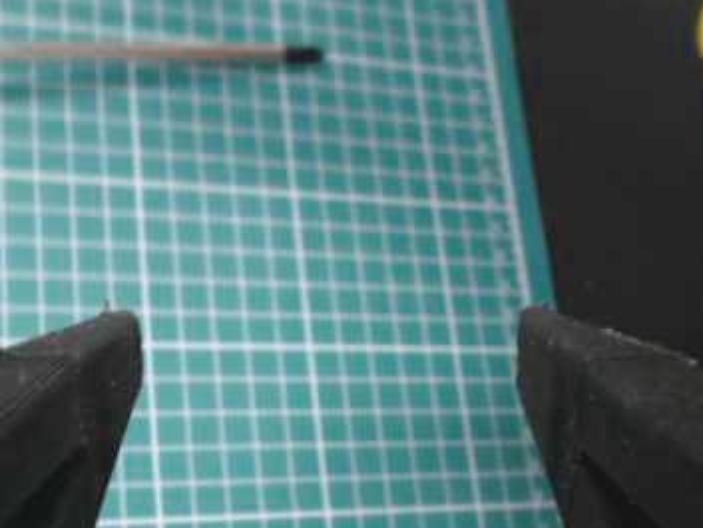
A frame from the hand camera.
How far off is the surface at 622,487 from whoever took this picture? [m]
0.124 m, roughly.
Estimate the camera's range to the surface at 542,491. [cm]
About 39.0 cm.
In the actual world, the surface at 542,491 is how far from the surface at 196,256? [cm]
They're about 12.6 cm apart.
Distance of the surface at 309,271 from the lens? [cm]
It's about 38.4 cm away.
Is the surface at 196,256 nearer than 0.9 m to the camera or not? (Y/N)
Y
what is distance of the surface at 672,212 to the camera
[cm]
45.3 cm, roughly.
